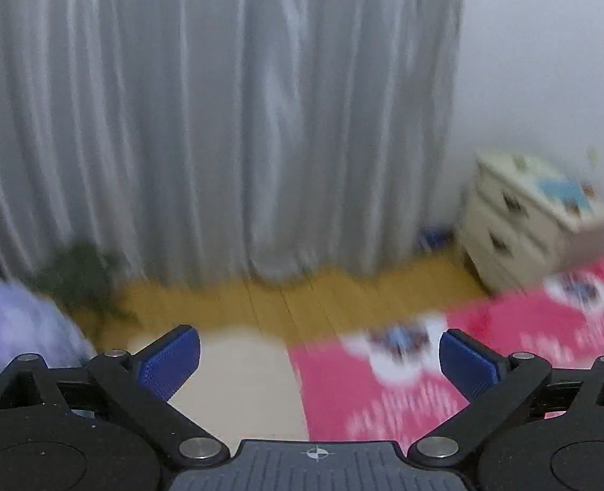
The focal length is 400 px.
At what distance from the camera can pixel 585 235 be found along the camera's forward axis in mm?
1102

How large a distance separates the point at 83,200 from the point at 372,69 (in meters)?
1.073

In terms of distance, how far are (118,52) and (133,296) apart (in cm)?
91.5

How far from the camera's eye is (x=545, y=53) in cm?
120.5

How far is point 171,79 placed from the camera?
1067 millimetres

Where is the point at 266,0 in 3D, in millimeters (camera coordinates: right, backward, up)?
(-112, -1003, 713)

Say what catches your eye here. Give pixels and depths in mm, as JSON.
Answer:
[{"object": "pink sheet", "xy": [425, 400], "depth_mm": 633}, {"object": "grey curtain", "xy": [189, 89], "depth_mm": 1088}, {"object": "wooden floor", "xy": [296, 298], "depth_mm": 1513}, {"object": "cream nightstand", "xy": [521, 217], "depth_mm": 1292}]

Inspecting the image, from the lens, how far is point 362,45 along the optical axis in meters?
1.167

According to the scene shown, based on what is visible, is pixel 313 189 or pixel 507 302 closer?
pixel 507 302

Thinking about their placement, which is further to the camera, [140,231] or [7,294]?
[140,231]

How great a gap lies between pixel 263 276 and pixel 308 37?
879mm

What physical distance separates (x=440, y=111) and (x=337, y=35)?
0.511m

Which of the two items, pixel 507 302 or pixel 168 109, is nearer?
pixel 507 302

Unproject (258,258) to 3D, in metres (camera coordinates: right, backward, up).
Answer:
(-0.166, -1.497, -0.047)

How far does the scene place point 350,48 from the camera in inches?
45.22

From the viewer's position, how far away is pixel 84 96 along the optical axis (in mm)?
1043

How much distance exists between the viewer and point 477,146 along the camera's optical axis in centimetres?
147.5

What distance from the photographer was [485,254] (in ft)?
4.931
